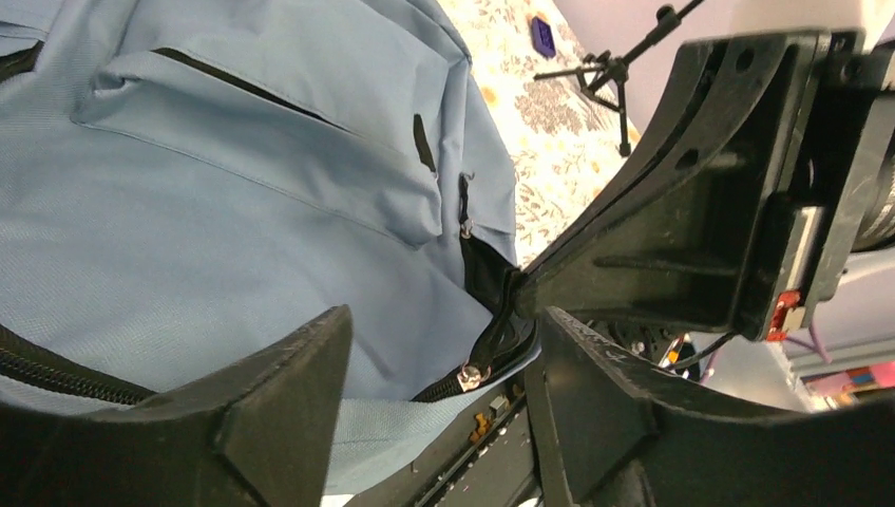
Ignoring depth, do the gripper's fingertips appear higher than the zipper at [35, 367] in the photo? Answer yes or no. Yes.
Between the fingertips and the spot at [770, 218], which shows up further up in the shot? The spot at [770, 218].
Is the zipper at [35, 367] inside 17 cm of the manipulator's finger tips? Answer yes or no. Yes.
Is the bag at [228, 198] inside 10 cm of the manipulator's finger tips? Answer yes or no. No.
